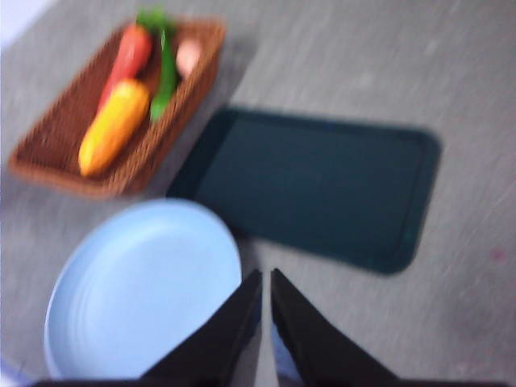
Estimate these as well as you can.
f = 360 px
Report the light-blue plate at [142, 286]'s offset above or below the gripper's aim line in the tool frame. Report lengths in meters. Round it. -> down by 0.15 m
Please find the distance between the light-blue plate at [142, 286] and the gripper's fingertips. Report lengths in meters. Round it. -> about 0.28 m
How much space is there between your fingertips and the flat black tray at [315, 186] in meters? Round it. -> about 0.26 m
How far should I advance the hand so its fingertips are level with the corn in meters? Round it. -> about 0.35 m
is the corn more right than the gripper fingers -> no
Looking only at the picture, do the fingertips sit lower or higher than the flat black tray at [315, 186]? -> lower
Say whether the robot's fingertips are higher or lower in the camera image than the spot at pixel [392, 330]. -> higher
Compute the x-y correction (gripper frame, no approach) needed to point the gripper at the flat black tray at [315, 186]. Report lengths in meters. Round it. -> right by 0.05 m and down by 0.06 m
